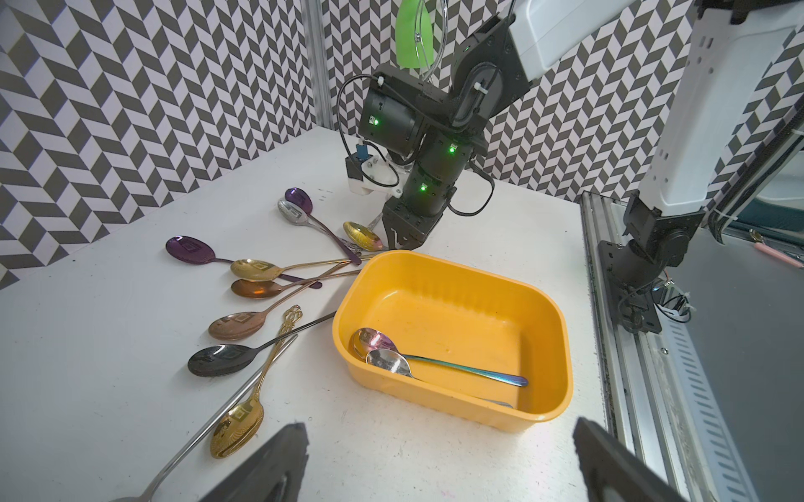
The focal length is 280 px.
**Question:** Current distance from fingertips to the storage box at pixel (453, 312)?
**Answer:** 0.294 meters

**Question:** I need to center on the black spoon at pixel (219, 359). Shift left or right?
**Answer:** Left

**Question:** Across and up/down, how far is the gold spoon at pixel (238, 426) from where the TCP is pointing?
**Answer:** Left by 0.166 meters, down by 0.145 meters

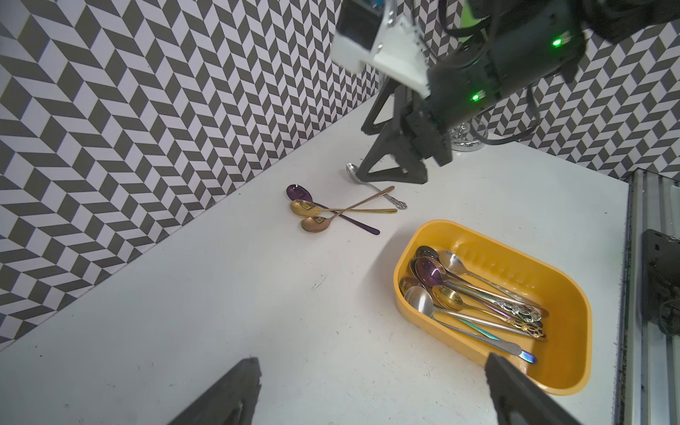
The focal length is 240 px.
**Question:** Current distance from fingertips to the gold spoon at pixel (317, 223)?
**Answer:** 0.362 meters

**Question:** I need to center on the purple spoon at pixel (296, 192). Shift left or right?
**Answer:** Left

